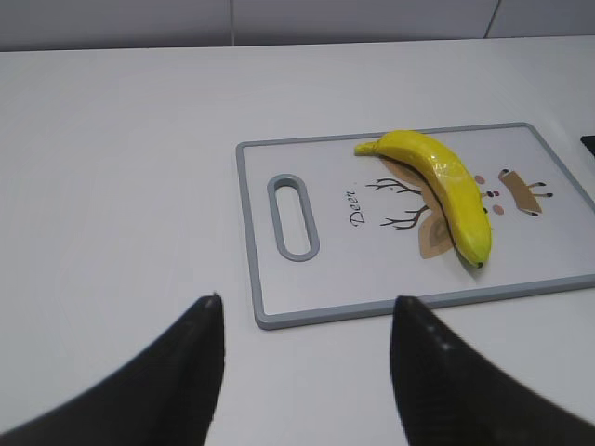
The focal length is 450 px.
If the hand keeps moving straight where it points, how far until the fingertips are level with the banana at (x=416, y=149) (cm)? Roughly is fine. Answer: 37 centimeters.
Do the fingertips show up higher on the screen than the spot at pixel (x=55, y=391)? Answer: Yes.
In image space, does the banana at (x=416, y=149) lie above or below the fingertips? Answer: Above.
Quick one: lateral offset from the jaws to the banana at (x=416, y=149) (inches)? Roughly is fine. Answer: Right by 5 inches.
